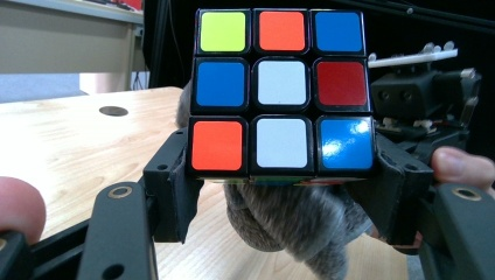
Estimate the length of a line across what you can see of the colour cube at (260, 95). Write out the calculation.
Real size ≈ 6.0 cm
Opposite edges: (192, 94), (369, 97)
Size in the image = √((369 - 192)² + (97 - 94)²) = 177 px
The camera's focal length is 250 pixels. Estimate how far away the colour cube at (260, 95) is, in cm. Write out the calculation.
Distance from the camera = focal length · real size / size in the image = 250 · 6.0 / 177 = 8.5 cm
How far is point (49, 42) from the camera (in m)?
1.362
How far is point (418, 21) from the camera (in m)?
0.980
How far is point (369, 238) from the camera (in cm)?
33.2
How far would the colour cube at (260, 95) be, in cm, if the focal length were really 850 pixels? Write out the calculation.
Distance from the camera = focal length · real size / size in the image = 850 · 6.0 / 177 = 28.8 cm
